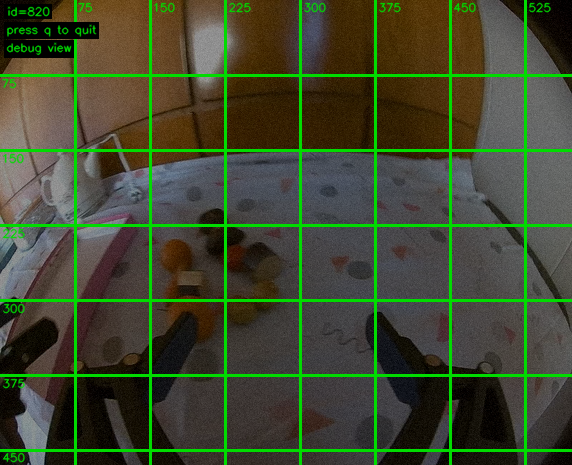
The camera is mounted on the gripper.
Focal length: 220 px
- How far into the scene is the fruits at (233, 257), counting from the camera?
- 0.232 m
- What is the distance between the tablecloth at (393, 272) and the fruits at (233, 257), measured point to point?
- 0.180 m
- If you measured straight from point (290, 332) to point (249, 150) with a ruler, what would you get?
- 0.424 m
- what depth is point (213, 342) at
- 0.175 m
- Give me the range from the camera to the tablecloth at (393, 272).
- 0.229 m
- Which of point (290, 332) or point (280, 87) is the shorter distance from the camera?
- point (290, 332)
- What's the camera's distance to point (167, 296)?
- 0.195 m
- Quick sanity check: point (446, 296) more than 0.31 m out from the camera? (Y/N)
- N
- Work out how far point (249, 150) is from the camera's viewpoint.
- 0.470 m
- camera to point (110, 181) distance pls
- 0.452 m
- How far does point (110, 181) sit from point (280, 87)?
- 0.502 m
